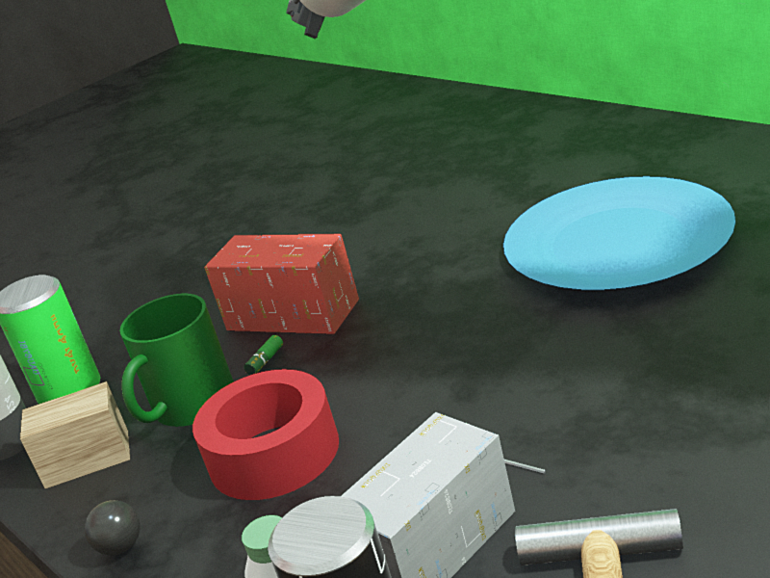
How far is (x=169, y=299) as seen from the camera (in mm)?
1017

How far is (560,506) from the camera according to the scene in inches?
31.22

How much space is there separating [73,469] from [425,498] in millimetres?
386

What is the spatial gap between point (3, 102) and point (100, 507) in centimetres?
306.5

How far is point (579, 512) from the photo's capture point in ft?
2.570

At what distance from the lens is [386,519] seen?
713 mm

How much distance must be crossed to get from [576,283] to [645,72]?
448 millimetres

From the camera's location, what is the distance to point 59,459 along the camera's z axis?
95.0 cm

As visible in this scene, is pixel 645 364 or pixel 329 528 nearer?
pixel 329 528

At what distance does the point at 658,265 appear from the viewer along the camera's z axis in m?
1.031

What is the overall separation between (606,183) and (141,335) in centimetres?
53.2

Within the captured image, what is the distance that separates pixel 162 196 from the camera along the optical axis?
58.90 inches

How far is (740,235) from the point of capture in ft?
3.482

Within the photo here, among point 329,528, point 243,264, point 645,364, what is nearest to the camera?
point 329,528

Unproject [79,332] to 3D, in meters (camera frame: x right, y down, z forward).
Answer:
(-0.302, 0.043, 1.062)

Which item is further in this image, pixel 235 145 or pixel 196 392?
pixel 235 145

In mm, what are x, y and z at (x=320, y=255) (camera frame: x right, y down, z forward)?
(-64, -33, 1053)

